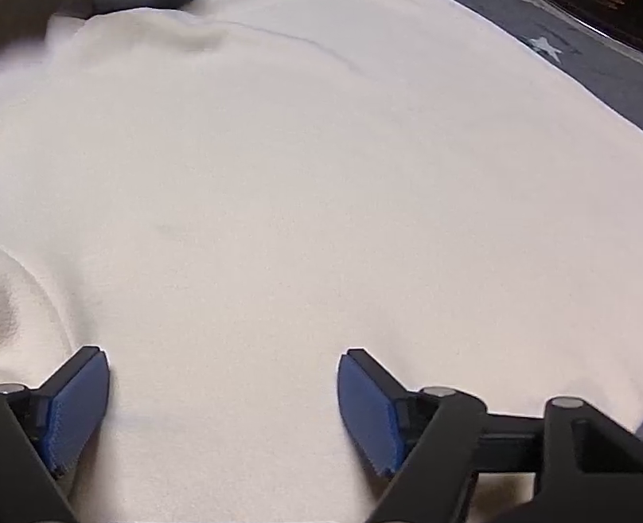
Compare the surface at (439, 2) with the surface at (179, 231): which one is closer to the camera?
The surface at (179, 231).
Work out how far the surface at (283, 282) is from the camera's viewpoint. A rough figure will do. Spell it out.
Nineteen centimetres.
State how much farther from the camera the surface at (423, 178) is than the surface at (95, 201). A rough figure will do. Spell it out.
Three centimetres.
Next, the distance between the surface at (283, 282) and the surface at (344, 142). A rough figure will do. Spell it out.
Seven centimetres.
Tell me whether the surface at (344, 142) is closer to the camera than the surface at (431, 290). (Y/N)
N.
